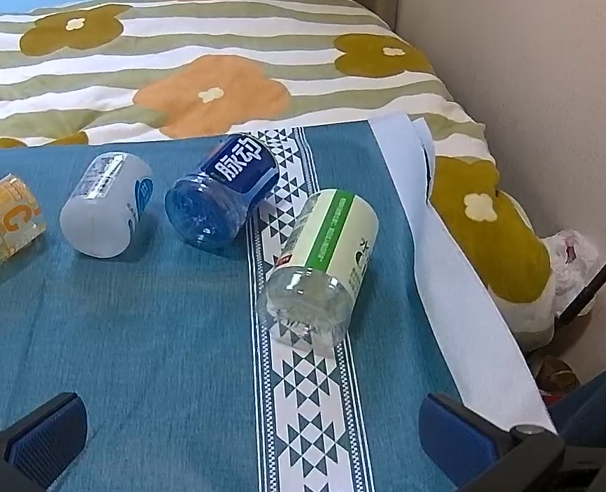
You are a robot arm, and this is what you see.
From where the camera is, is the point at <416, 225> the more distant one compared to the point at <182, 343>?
yes
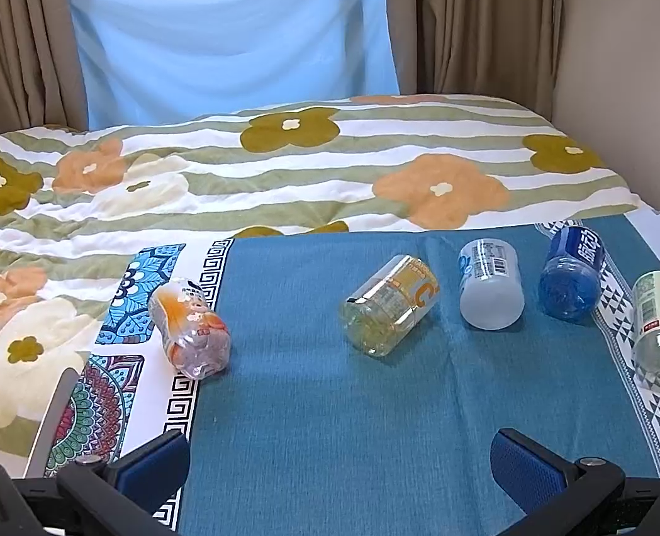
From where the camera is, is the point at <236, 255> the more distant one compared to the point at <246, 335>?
yes
